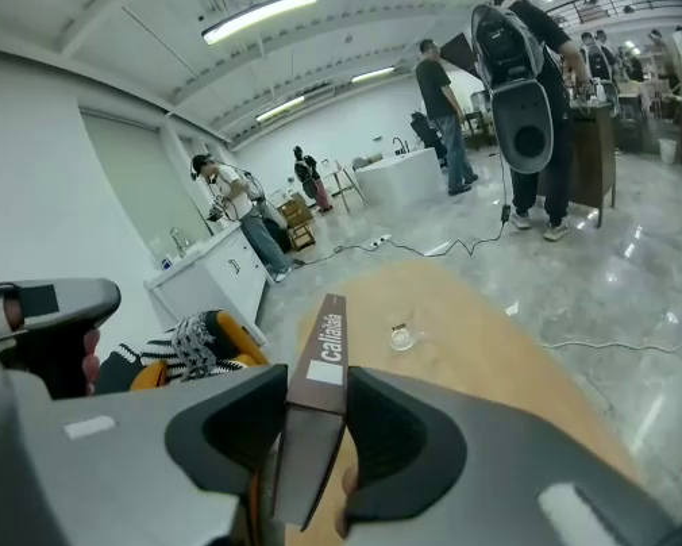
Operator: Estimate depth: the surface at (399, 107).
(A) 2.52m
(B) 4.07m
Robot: (B)
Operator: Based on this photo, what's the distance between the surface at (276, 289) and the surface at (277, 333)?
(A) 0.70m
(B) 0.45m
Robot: (A)
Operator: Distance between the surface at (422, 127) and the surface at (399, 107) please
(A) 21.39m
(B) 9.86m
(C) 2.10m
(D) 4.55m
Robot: (C)
